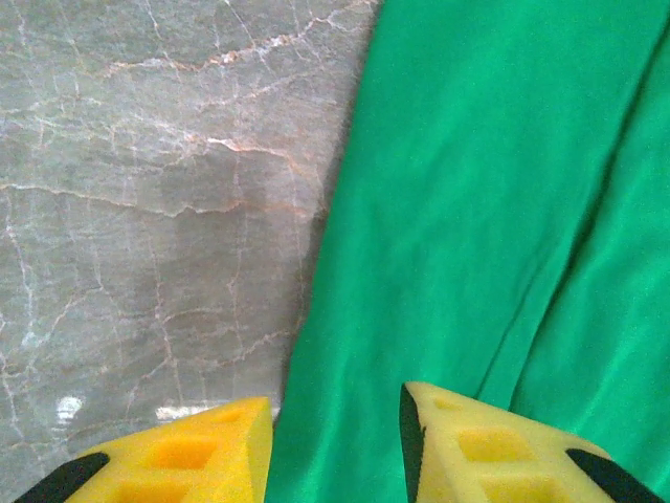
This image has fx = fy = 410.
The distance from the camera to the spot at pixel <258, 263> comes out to 13 cm.
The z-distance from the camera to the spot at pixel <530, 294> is 16 cm.
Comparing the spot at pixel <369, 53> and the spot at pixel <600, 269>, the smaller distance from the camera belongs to the spot at pixel <369, 53>.
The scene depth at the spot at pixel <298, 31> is 13 cm.
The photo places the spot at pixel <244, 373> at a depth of 14 cm.
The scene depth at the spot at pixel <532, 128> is 15 cm.
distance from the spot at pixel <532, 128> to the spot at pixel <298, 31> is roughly 9 cm
